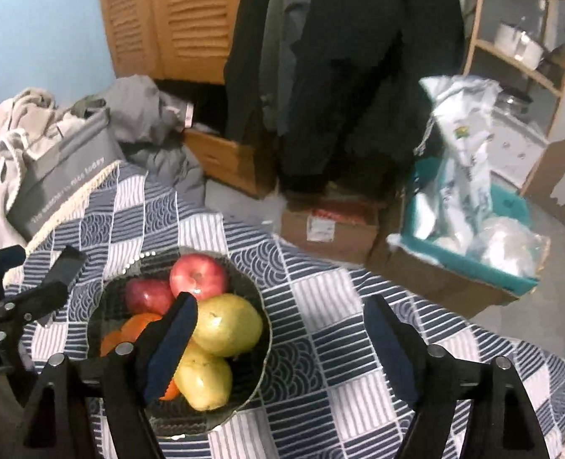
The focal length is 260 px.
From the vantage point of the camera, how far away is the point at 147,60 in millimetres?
675

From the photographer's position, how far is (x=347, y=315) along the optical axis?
0.963 ft

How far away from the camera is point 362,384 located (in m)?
0.25

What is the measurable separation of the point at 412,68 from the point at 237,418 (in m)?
0.59

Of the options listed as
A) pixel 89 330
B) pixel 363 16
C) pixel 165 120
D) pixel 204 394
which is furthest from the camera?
pixel 165 120

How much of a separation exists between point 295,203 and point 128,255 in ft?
1.73

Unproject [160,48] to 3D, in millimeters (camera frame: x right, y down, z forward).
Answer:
(-394, -593, 622)

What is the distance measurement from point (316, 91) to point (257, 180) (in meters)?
0.48

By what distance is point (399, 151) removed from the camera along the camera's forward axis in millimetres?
484

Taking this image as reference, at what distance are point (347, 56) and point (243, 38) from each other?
0.24 m

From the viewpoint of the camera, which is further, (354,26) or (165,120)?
(165,120)

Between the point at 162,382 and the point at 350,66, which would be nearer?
the point at 162,382

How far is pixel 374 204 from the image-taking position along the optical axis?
0.72 metres

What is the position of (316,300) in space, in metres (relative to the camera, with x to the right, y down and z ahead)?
(0.042, 0.087, 0.309)

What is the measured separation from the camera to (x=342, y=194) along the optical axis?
0.80m

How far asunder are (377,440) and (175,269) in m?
0.32

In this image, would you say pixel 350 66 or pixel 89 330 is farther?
pixel 350 66

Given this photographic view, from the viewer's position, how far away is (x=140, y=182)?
44.2cm

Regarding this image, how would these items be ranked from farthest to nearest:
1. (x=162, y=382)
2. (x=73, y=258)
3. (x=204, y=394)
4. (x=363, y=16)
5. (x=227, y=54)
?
1. (x=227, y=54)
2. (x=73, y=258)
3. (x=363, y=16)
4. (x=204, y=394)
5. (x=162, y=382)

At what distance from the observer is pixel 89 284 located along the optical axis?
330 mm

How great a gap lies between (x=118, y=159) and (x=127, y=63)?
58.6cm

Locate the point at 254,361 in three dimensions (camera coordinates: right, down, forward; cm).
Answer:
(-3.1, 14.5, 25.9)

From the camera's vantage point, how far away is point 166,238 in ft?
1.24
